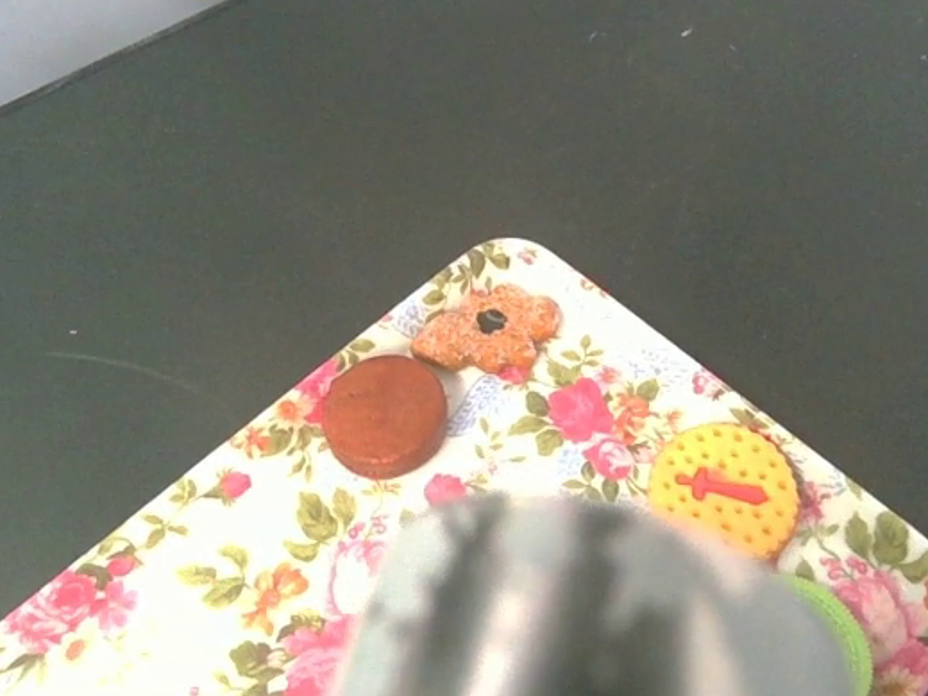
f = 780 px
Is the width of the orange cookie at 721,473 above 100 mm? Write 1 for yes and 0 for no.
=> 0
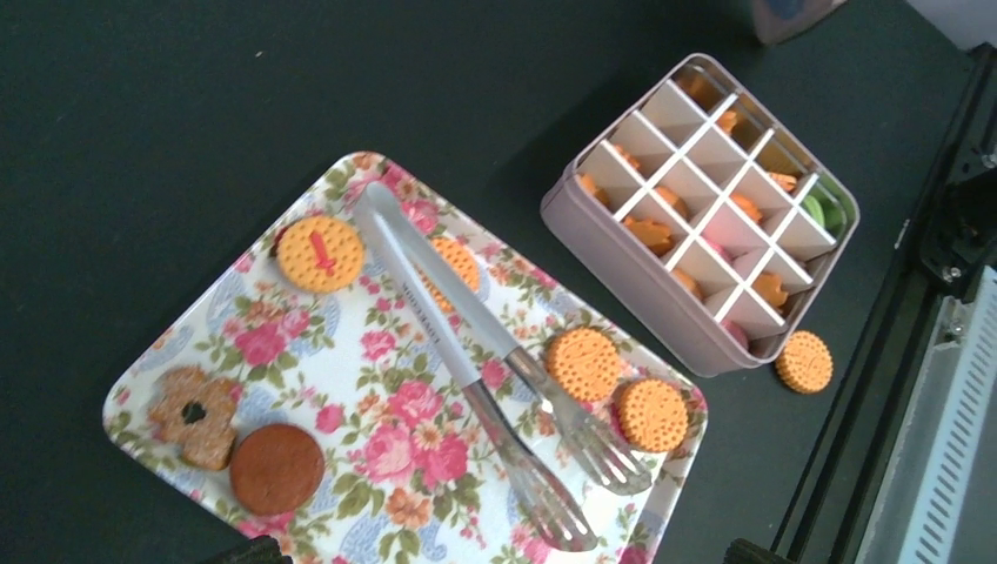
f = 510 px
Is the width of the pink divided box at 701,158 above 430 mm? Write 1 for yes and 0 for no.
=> 0
